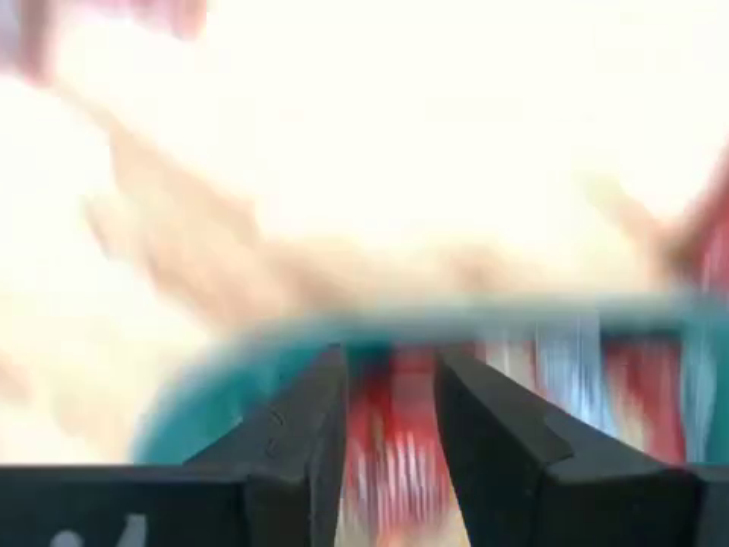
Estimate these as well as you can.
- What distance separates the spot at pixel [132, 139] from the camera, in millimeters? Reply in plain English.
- From the lens, the spot at pixel [132, 139] is about 246mm away.
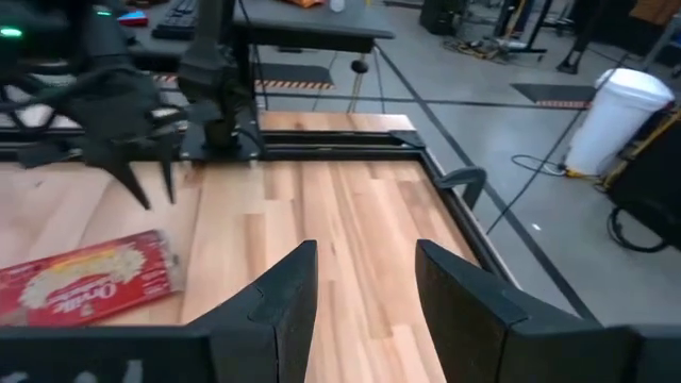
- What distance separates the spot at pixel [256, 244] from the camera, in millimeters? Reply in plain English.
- From the lens, the spot at pixel [256, 244] is about 466mm away.
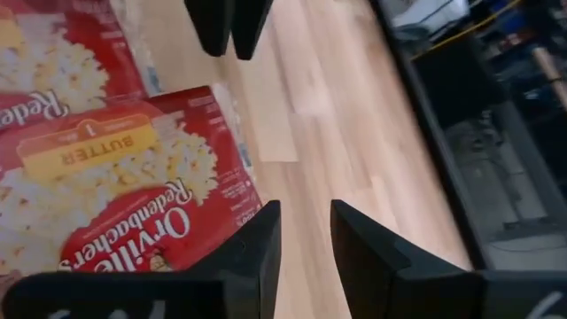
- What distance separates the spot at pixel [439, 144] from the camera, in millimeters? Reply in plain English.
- From the lens, the spot at pixel [439, 144] is about 416mm away.
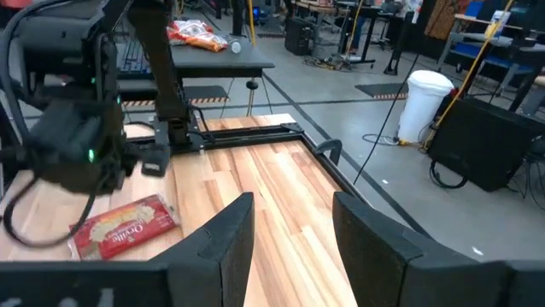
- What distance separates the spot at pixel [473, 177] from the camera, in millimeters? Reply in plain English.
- From the lens, the spot at pixel [473, 177] is about 2146mm away.
